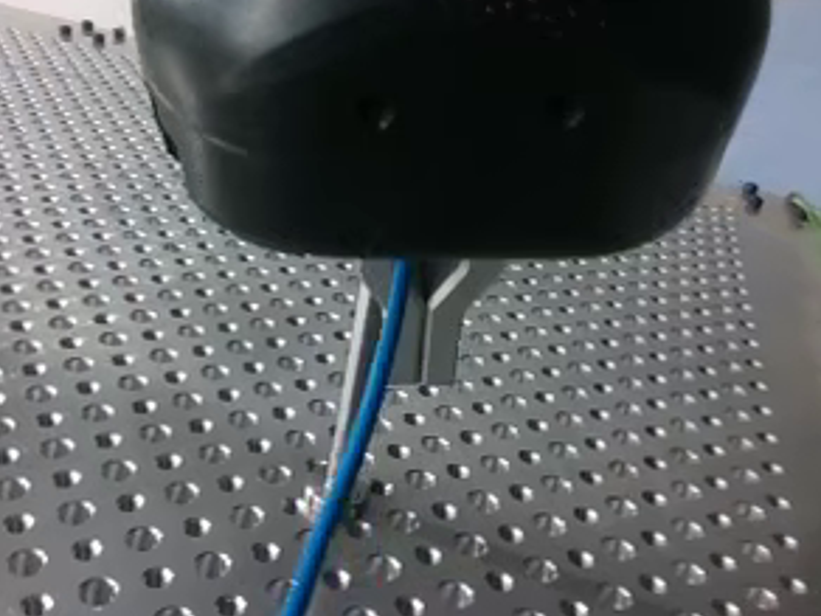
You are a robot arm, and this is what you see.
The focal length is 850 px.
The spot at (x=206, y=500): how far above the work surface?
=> 0.0 centimetres
